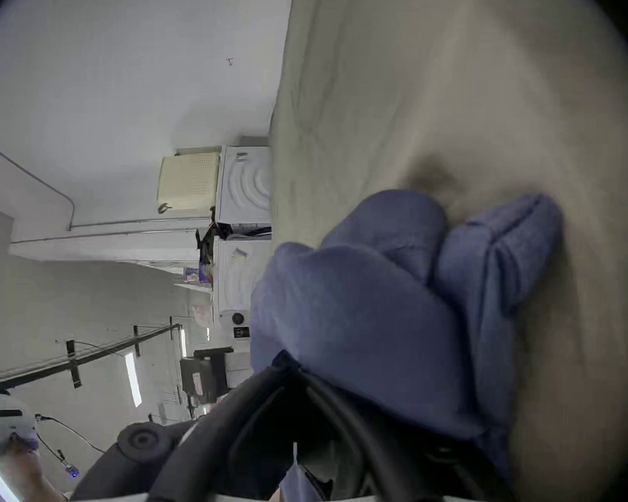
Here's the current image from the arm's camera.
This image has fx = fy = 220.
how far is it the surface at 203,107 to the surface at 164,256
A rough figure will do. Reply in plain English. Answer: approx 189 cm
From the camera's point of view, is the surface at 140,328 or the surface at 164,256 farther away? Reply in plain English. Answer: The surface at 140,328 is farther.
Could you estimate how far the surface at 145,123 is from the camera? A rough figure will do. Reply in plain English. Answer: Estimated at 100 cm.
